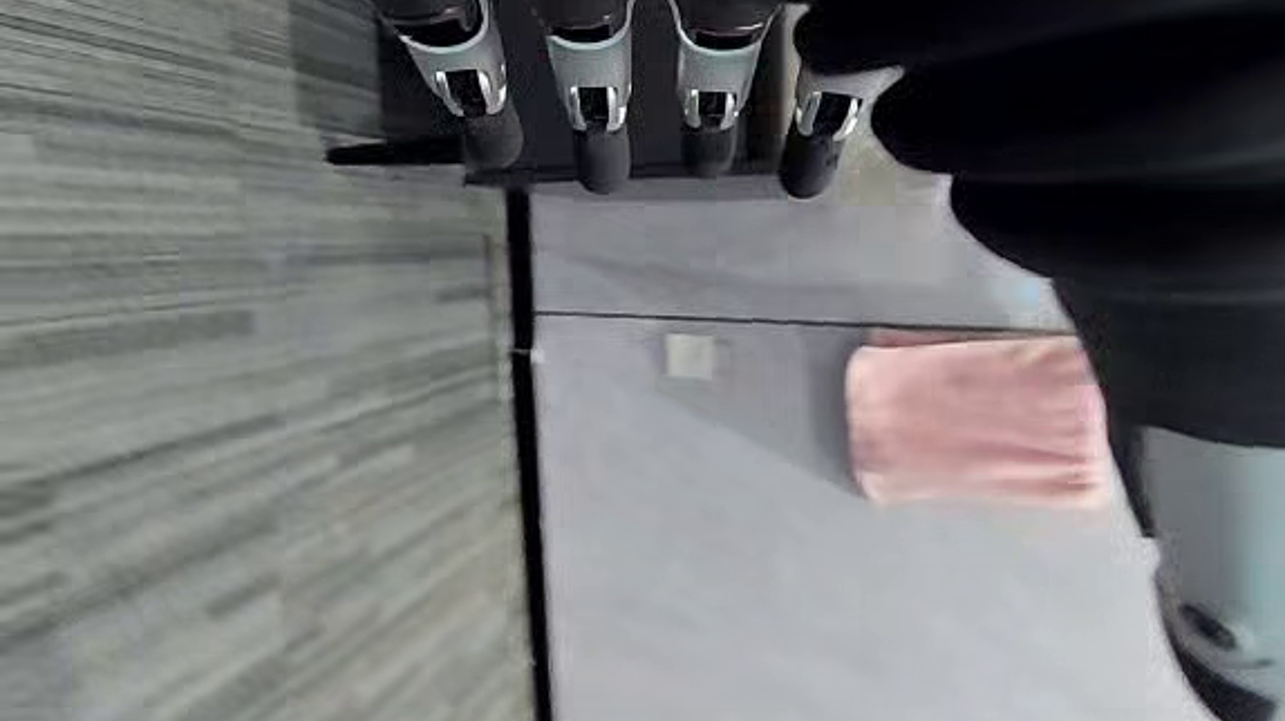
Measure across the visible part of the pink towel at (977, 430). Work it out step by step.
Actual span ≈ 24.3 cm
Edges: (976, 495), (980, 341)
Apparent span = √((980 − 976)² + (495 − 341)²) = 154 px
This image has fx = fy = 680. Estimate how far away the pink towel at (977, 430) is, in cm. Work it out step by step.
Distance = focal length × actual span / apparent span = 680 × 24.3 / 154 = 107.3 cm
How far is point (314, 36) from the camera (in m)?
0.871
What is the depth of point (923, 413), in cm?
105.9
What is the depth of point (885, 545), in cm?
112.2
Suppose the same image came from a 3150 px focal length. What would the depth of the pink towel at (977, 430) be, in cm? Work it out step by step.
Distance = focal length × actual span / apparent span = 3150 × 24.3 / 154 = 497.0 cm
